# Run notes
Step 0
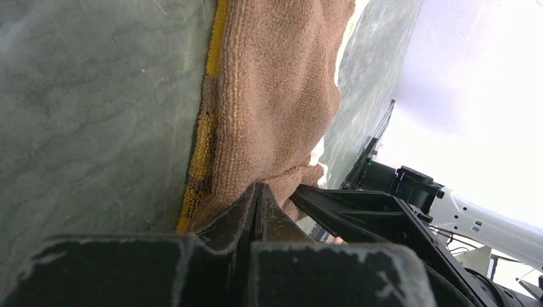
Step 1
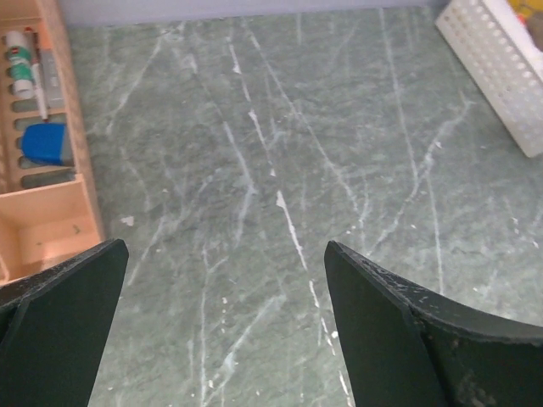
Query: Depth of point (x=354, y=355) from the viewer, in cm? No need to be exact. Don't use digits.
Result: twelve centimetres
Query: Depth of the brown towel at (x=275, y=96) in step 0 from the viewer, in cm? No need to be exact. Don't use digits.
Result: thirteen centimetres
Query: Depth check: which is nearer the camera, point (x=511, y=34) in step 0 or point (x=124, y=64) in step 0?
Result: point (x=124, y=64) in step 0
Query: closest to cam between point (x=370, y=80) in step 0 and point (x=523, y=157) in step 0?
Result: point (x=370, y=80) in step 0
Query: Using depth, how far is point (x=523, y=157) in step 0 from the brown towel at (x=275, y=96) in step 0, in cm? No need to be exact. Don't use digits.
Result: seventy-eight centimetres
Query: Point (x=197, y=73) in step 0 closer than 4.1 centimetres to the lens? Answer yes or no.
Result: no
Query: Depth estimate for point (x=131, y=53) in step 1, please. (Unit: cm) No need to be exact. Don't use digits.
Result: forty-six centimetres
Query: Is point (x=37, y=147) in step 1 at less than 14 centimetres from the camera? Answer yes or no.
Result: no
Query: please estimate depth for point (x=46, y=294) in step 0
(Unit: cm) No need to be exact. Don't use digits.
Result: three centimetres
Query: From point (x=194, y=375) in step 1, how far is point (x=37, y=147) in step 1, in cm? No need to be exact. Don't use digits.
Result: twenty-nine centimetres
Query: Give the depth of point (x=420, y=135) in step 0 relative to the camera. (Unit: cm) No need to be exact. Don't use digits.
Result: seventy-five centimetres
